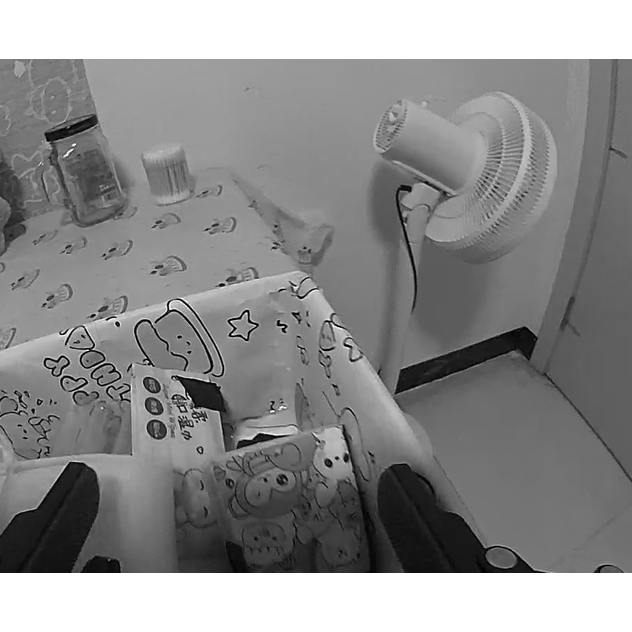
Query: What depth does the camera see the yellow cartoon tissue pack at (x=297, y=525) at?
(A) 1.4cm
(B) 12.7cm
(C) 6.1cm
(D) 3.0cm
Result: B
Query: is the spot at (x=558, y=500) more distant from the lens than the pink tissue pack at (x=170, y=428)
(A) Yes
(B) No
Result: A
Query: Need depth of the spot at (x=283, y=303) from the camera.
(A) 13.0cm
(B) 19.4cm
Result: B
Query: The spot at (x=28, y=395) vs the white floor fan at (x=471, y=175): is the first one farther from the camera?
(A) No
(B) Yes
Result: A
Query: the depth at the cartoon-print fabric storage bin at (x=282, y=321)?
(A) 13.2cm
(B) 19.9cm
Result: B
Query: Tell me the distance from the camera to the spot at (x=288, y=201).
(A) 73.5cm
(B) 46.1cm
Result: A
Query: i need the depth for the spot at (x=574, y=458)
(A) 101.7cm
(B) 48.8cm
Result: A
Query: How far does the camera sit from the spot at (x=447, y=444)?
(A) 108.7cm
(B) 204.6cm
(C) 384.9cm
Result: A
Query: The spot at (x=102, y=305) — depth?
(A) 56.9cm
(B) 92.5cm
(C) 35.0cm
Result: C
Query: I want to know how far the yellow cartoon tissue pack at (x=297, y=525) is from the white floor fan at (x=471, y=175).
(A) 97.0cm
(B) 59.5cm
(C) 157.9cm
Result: B
